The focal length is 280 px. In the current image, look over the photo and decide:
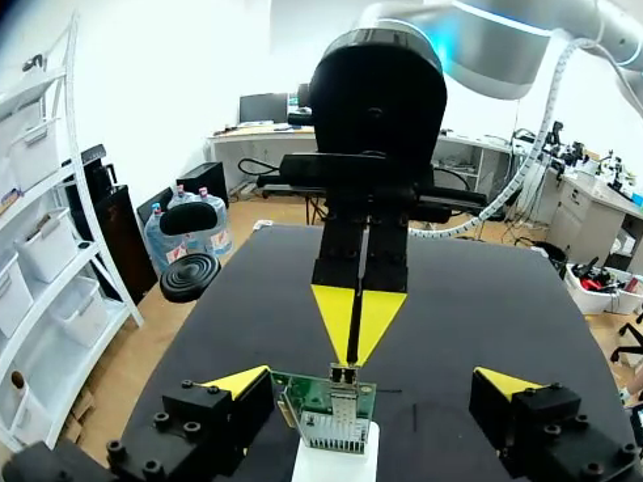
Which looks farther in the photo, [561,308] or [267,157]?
[267,157]

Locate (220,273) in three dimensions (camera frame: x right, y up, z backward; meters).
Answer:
(-0.191, -0.056, -0.493)

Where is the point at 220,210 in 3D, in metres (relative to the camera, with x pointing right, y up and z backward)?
(-0.683, 0.215, -1.768)

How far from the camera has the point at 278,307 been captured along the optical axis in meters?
0.412

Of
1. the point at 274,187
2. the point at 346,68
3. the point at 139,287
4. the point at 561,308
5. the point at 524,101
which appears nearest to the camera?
the point at 346,68

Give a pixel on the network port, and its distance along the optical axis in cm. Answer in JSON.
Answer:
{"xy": [343, 404], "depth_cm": 14.9}

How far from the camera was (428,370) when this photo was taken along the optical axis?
29.5cm

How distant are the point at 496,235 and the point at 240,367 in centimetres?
246.0

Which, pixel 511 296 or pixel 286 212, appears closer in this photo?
pixel 511 296

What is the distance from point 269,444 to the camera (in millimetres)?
228

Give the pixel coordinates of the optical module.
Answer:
[347,372]

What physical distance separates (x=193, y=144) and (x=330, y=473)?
108.74 inches

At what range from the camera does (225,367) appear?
318 mm

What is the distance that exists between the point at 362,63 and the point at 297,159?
0.073 meters

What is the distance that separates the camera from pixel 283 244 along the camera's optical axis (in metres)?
0.568

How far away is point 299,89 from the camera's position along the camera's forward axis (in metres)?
2.528

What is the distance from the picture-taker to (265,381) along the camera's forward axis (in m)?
0.097

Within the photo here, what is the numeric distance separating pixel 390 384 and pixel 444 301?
0.177 metres

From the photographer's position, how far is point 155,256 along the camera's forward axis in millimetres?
1717
